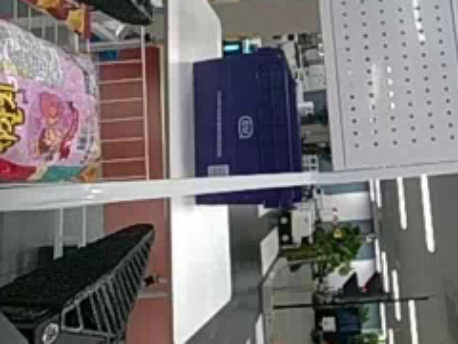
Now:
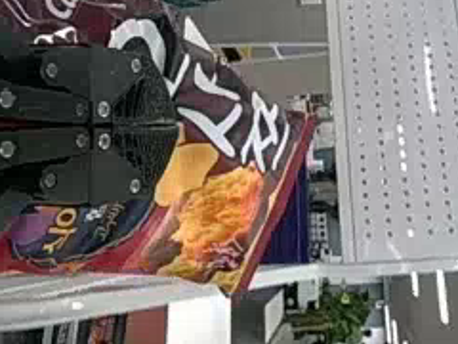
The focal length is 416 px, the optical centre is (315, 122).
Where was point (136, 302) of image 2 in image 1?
[149, 192]
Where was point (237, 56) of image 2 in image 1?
out of view
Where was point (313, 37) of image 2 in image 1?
out of view
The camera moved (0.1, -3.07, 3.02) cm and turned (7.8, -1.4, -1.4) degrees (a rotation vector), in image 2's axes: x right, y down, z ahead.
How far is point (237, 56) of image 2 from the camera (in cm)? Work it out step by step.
Same point in image 1: out of view, so can't triangulate
Estimated depth ≈ 227.0 cm
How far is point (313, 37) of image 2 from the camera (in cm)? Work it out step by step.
Same point in image 1: out of view, so can't triangulate
Estimated depth ≈ 241.1 cm
